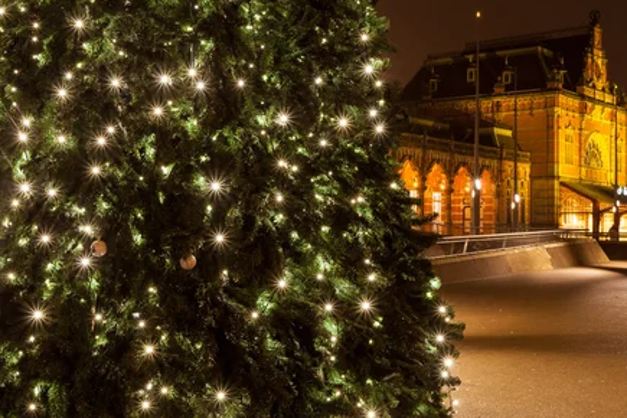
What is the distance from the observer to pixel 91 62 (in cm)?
343

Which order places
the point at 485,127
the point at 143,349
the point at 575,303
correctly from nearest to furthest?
the point at 143,349, the point at 575,303, the point at 485,127

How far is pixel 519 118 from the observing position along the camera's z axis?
217 ft

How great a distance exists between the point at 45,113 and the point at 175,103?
1.77 feet

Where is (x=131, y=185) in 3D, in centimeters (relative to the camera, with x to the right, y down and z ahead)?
(-74, -10, 335)

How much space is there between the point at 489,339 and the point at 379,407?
322 inches

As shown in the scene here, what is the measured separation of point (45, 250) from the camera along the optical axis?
3362 mm

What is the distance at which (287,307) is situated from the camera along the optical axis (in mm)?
3447

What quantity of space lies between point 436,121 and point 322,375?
174 feet

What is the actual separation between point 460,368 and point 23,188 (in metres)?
6.74

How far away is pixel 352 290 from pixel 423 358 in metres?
0.57

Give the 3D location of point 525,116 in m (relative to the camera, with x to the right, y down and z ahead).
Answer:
(17.03, -7.46, 65.78)

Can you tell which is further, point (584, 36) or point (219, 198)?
point (584, 36)

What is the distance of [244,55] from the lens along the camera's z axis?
3524mm

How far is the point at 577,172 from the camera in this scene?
67106mm

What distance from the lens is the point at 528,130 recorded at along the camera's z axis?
2588 inches

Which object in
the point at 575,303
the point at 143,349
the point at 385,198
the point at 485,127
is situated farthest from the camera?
the point at 485,127

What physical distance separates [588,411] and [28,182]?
5518 millimetres

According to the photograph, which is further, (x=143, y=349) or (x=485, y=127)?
(x=485, y=127)

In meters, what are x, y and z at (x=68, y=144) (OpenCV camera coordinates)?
(-1.00, -0.26, 3.36)

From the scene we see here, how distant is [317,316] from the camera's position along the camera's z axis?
3514 millimetres

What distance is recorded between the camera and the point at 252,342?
3.38 m

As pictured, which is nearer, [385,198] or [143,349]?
[143,349]
